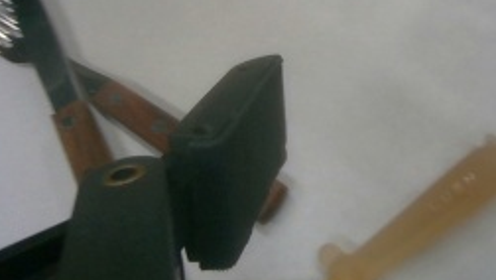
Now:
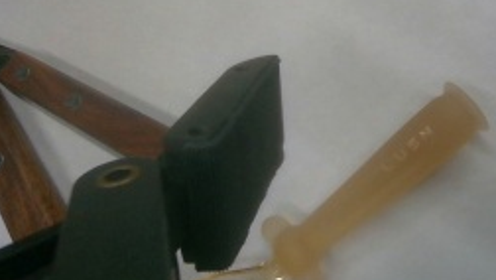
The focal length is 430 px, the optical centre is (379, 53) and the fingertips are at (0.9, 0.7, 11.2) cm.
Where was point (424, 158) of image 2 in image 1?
[467, 201]
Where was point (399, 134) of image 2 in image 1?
[445, 178]
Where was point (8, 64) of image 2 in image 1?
[103, 89]
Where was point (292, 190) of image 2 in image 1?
[344, 221]
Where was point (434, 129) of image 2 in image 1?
[476, 175]
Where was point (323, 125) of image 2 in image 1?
[375, 164]
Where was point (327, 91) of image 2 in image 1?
[379, 133]
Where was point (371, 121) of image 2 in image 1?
[417, 163]
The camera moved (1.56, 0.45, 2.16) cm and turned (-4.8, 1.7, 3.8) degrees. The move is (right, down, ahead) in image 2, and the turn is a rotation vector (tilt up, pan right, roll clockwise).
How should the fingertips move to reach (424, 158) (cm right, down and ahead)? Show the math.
In image 1: (467, 201)
Lens distortion: small
With the camera's turn undone = (467, 201) rotated by (4.8, -1.7, -3.8) degrees = (460, 156)
Parallax in x = 460 − 424 = 36 px
Pixels from centre = 460 − 379 = 81 px
Depth = (focal length × move right − pixels from centre × move ahead) ÷ parallax = (430 × 1.56 − 81 × 2.16) ÷ 36 = (670.8 − 174.96) ÷ 36 = 495.84 ÷ 36 = 13.8 cm
Right of the camera = (x − centre x) × depth ÷ focal length = (424 − 379) × 13.8 ÷ 430 = 1.4 cm
Down from the camera = (y − centre y) × depth ÷ focal length = (158 − 53) × 13.8 ÷ 430 = 3.4 cm
Offset = (right, down, depth) − fingertips = (1.4, 3.4, 13.8) − (0.9, 0.7, 11.2) = (0.5, 2.7, 2.6) cm
Would the fingertips close on that exact spot? no
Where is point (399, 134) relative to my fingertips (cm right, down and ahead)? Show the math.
In image 1: (445, 178)
Lens distortion: small
With the camera's turn undone = (445, 178) rotated by (4.8, -1.7, -3.8) degrees = (438, 135)
Parallax in x = 438 − 399 = 39 px
Pixels from centre = 438 − 379 = 59 px
Depth = (focal length × move right − pixels from centre × move ahead) ÷ parallax = (430 × 1.56 − 59 × 2.16) ÷ 39 = (670.8 − 127.44) ÷ 39 = 543.36 ÷ 39 = 13.9 cm
Right of the camera = (x − centre x) × depth ÷ focal length = (399 − 379) × 13.9 ÷ 430 = 0.6 cm
Down from the camera = (y − centre y) × depth ÷ focal length = (134 − 53) × 13.9 ÷ 430 = 2.6 cm
Offset = (right, down, depth) − fingertips = (0.6, 2.6, 13.9) − (0.9, 0.7, 11.2) = (-0.3, 1.9, 2.7) cm
Would the fingertips close on that exact spot? no
